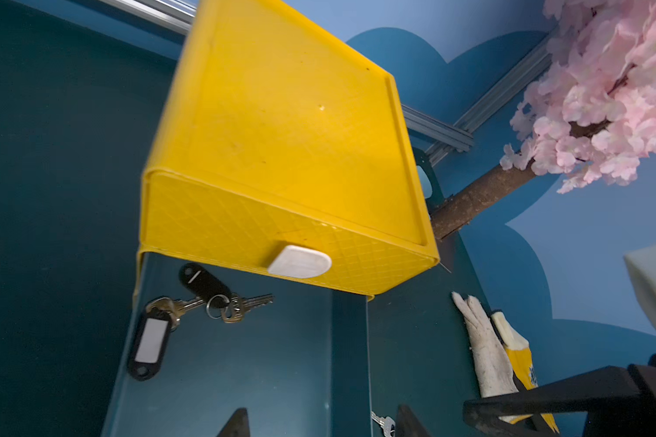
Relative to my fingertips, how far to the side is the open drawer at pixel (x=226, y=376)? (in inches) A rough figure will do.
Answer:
left: 3 in
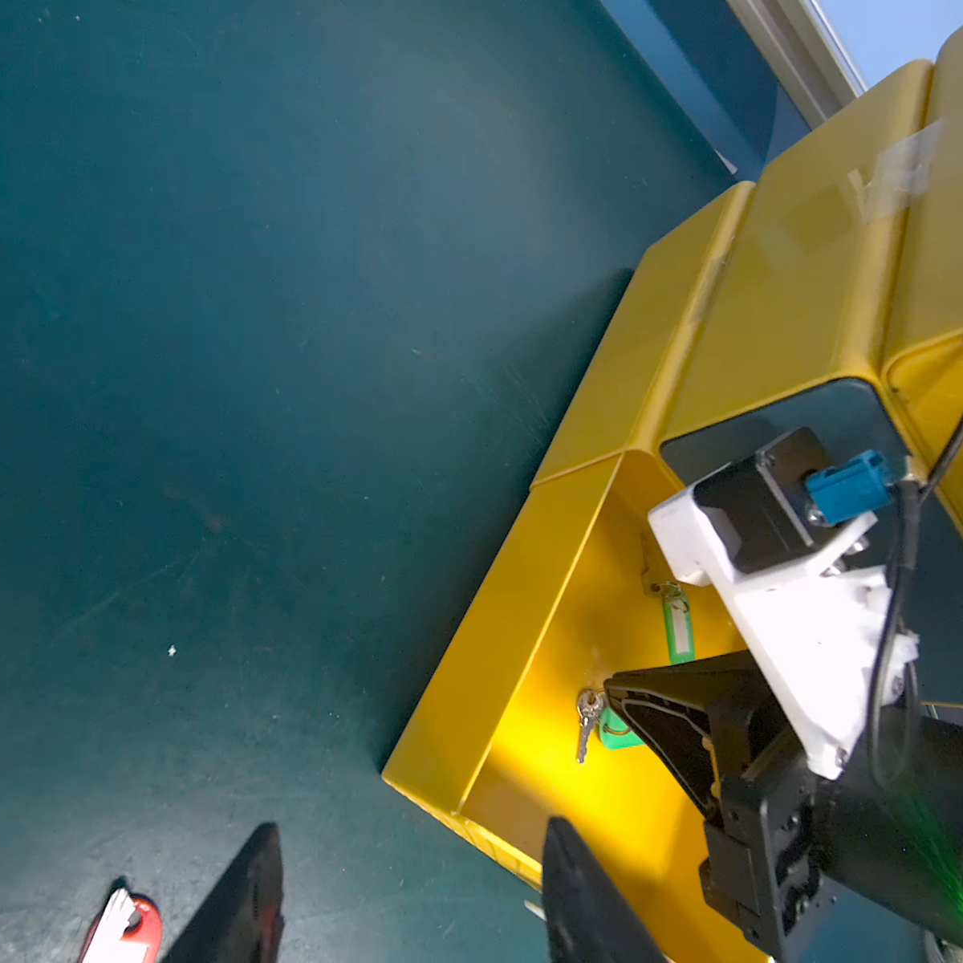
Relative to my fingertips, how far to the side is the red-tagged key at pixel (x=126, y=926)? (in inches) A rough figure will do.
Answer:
left: 4 in
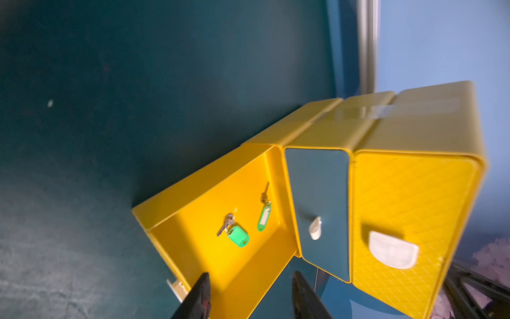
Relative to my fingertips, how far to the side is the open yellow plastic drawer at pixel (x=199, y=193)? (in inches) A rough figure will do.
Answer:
left: 2 in
